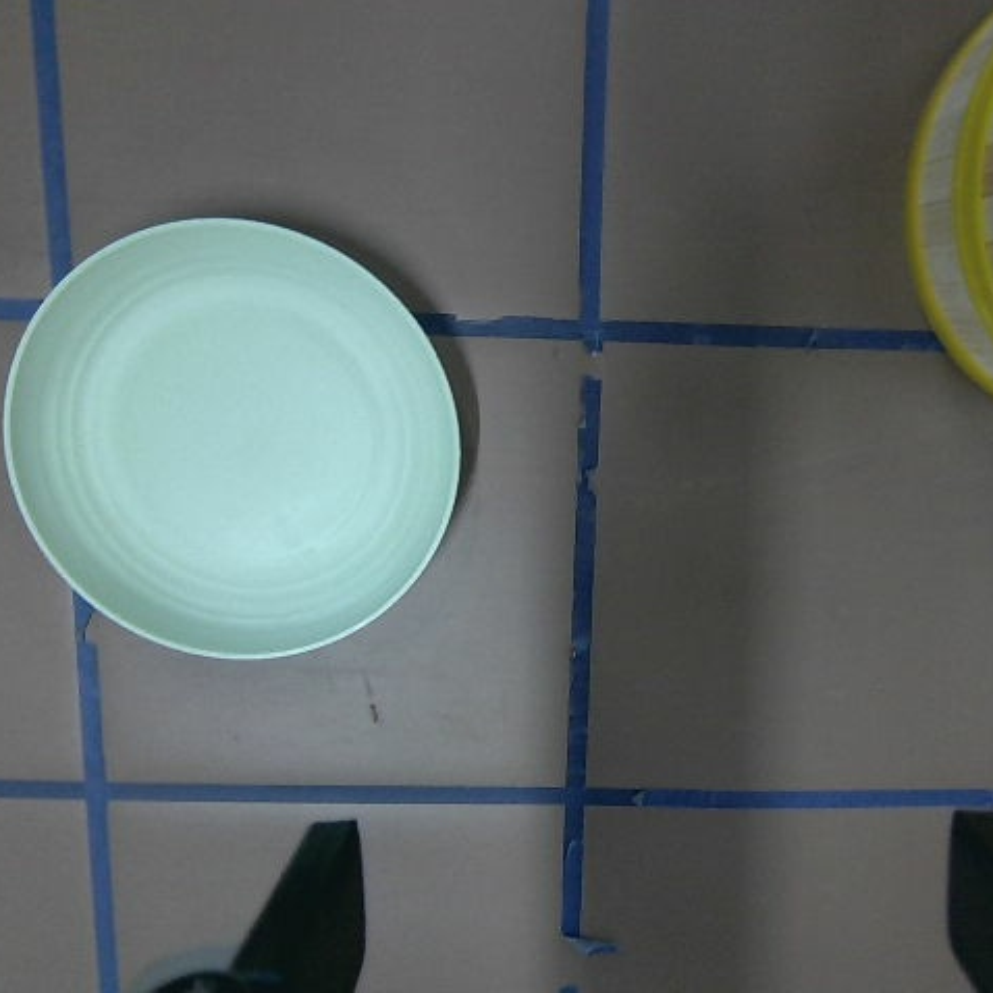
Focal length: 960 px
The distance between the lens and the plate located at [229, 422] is 45.0cm.
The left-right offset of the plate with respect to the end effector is 17.6cm left.
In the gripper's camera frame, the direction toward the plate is up.
